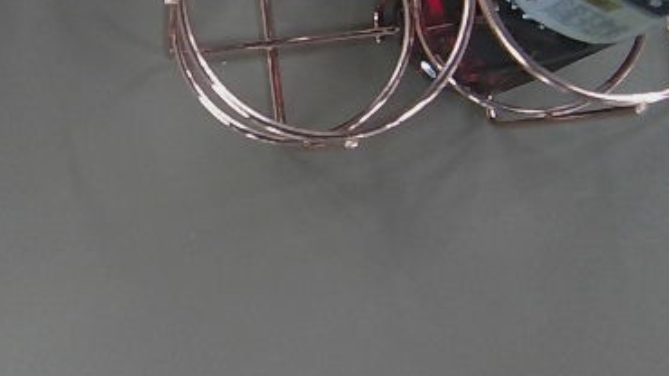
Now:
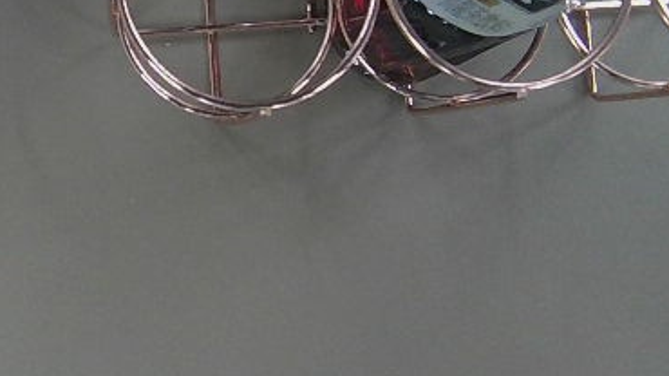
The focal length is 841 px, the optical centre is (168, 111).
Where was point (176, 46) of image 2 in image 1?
[232, 64]
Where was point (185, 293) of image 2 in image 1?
[255, 333]
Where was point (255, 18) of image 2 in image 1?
[318, 31]
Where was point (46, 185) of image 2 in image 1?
[100, 221]
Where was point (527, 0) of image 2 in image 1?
[656, 4]
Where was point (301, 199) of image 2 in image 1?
[377, 226]
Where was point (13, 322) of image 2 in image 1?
[71, 371]
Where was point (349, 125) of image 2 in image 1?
[426, 143]
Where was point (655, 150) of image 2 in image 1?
out of view
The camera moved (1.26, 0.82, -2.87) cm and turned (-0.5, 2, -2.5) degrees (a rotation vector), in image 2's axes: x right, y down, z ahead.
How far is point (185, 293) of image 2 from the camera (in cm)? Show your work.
In image 1: (255, 333)
Lens distortion: small
Without the rotation = (255, 333) rotated by (0.5, -2, 2.5) degrees = (216, 327)
Parallax in y = 327 - 293 = 34 px
Pixels from centre = 327 - 111 = 216 px
Depth = (focal length · move down - pixels from centre · move ahead) / parallax = (841 · 0.82 - 216 · (-2.87)) / 34 = (689.62 - (-619.92)) / 34 = 1309.54 / 34 = 38.5 cm
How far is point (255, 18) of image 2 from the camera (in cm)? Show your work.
In image 1: (318, 31)
Lens distortion: small
Without the rotation = (318, 31) rotated by (0.5, -2, 2.5) degrees = (291, 30)
Parallax in x = 291 - 255 = 36 px
Pixels from centre = 291 - 168 = 123 px
Depth = (focal length · move right - pixels from centre · move ahead) / parallax = (841 · 1.26 - 123 · (-2.87)) / 36 = (1059.66 - (-353.01)) / 36 = 1412.67 / 36 = 39.2 cm
